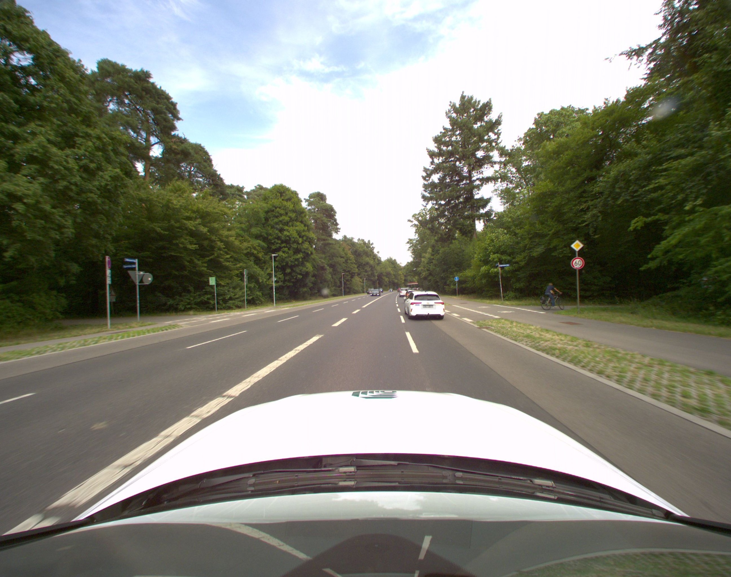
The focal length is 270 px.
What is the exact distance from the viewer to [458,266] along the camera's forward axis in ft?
156

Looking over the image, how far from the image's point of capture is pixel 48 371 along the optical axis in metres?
5.28

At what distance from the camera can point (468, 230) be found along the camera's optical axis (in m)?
36.1

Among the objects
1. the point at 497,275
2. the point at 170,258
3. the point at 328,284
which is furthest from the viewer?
the point at 328,284

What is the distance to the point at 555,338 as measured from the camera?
7990 mm

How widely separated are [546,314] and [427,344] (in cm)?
1008

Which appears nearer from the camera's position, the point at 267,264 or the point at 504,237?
the point at 504,237

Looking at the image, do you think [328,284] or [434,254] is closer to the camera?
[328,284]

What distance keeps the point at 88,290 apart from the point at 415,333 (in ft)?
83.5

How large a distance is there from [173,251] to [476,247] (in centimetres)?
3335

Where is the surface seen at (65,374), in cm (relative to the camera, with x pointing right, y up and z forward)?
(-560, -160, 502)

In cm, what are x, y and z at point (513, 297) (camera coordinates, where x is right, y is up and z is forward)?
(1446, -109, 2773)

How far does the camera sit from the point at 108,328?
1288 centimetres

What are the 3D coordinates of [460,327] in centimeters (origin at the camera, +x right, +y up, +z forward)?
(350, -157, 1062)

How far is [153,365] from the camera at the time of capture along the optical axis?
5562 millimetres

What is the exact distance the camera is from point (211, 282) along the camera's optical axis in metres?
26.3

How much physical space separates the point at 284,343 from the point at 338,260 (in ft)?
190

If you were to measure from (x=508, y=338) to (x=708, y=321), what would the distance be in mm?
6832

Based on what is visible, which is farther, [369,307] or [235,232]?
[235,232]

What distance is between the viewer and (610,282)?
23.5 m

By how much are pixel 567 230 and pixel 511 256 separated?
5.25 metres

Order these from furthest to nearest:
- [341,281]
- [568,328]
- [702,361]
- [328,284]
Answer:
[341,281]
[328,284]
[568,328]
[702,361]

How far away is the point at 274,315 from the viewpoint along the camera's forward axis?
16.3 meters
